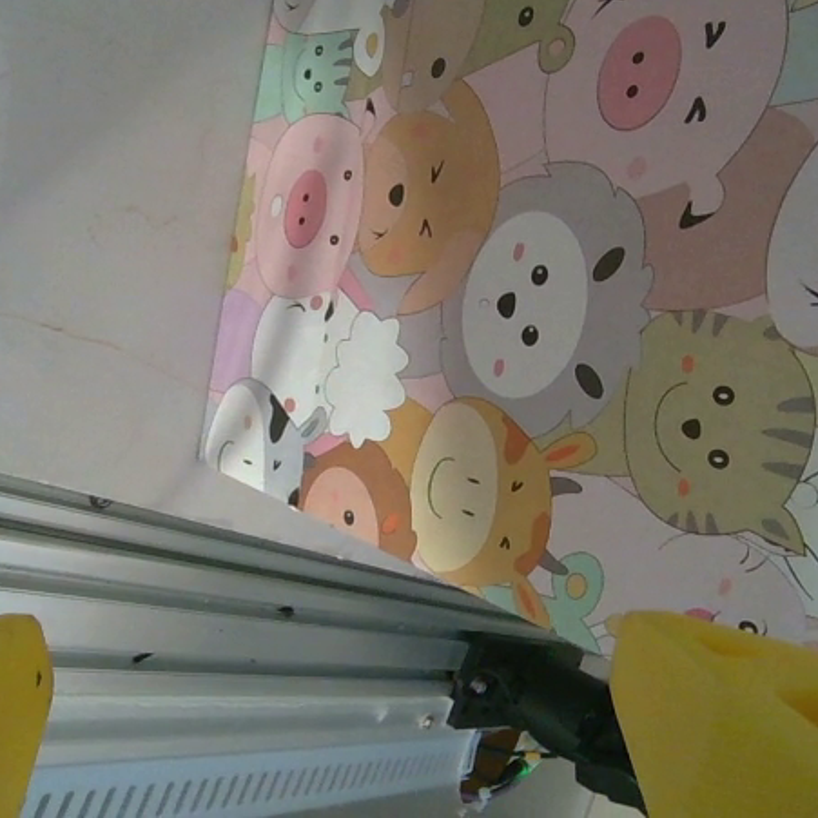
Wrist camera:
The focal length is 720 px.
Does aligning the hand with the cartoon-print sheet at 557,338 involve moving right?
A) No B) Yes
B
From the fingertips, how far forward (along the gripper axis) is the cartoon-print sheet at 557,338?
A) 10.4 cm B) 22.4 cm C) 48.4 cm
A
